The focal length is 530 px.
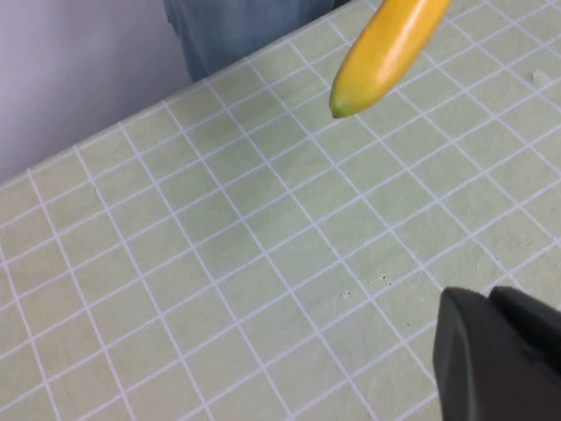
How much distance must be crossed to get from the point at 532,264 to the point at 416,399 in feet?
0.447

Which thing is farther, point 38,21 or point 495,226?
point 38,21

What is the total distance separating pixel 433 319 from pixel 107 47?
0.591 metres

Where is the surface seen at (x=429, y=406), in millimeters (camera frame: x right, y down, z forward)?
(102, 124, 360)

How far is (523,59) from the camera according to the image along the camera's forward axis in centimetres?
50.4

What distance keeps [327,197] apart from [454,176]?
107 mm

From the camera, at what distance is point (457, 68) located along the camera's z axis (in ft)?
1.670

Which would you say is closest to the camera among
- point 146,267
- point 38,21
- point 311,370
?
point 311,370

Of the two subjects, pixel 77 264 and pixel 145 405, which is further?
pixel 77 264

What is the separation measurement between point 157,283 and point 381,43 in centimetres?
26.1

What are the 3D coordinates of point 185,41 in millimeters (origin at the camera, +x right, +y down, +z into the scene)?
(-113, -223, 660)

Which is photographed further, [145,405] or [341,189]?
[341,189]

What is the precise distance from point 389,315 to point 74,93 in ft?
1.932

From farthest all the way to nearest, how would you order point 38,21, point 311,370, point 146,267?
point 38,21, point 146,267, point 311,370

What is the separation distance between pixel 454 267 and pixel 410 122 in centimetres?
14.7

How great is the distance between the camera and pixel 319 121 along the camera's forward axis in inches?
19.59

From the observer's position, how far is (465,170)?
450mm

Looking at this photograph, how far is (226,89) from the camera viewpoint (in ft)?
1.748

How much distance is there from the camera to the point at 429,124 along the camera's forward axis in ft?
1.572

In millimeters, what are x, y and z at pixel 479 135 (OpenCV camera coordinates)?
(176, -76, 466)

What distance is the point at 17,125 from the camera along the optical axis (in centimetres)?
75.7

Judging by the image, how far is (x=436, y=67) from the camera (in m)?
0.513

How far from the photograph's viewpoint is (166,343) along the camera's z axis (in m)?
0.406
